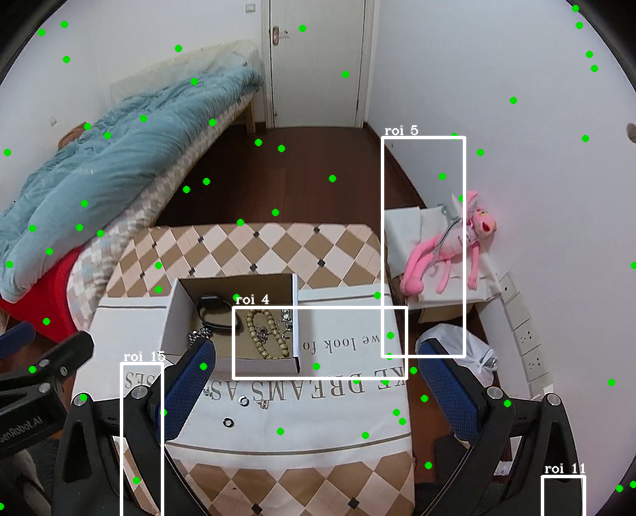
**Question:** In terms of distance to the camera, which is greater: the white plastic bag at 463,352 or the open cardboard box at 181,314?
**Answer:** the white plastic bag

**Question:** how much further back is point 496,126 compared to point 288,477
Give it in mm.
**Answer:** about 313 mm

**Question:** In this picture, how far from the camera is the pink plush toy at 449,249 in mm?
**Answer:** about 743 mm

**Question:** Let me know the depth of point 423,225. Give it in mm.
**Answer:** about 858 mm

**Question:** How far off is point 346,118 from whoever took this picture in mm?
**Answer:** about 2011 mm

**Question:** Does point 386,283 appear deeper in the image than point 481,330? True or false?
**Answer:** false

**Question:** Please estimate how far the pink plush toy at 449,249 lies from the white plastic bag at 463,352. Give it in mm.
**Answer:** about 346 mm

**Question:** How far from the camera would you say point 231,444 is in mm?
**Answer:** about 243 mm

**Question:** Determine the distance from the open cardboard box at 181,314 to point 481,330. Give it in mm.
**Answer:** about 918 mm

